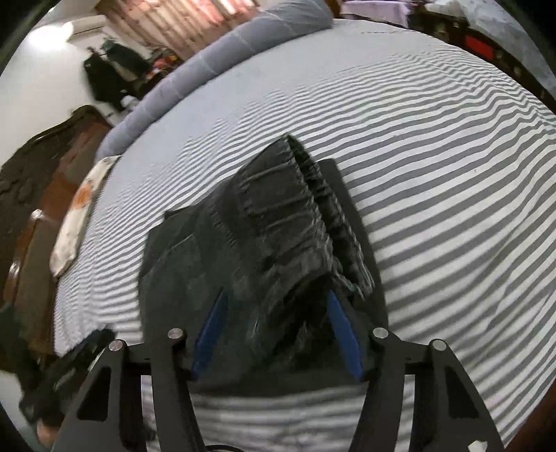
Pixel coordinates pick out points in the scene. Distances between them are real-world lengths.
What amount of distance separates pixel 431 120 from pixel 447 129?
0.088ft

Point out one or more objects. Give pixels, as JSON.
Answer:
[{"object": "pants", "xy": [209, 250]}]

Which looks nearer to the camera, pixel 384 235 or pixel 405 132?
pixel 384 235

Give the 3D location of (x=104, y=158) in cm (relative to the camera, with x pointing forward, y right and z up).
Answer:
(85.4, -96.2, 43.2)

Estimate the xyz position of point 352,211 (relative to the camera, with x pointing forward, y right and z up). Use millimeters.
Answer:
(184, 68, 21)

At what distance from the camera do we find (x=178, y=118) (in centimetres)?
63.7

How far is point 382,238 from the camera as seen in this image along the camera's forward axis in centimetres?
17.1

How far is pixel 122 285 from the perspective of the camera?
1.037 feet

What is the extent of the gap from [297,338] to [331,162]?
17.0cm

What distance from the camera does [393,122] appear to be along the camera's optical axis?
21.9 centimetres

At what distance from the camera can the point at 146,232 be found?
1.141ft

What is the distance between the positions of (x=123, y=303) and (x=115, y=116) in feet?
7.785

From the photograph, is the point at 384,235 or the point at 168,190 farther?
the point at 168,190

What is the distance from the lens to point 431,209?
0.521 ft

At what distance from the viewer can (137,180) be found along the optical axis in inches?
20.34

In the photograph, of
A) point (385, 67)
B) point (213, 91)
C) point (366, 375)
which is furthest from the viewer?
point (213, 91)

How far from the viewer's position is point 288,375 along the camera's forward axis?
150 millimetres

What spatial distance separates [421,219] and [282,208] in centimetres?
12.5
